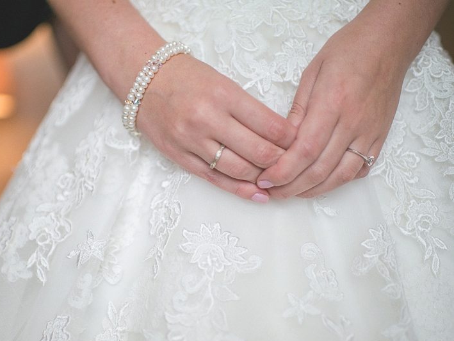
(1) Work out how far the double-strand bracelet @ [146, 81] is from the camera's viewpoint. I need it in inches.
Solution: 14.9
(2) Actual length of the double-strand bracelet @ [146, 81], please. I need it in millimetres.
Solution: 60
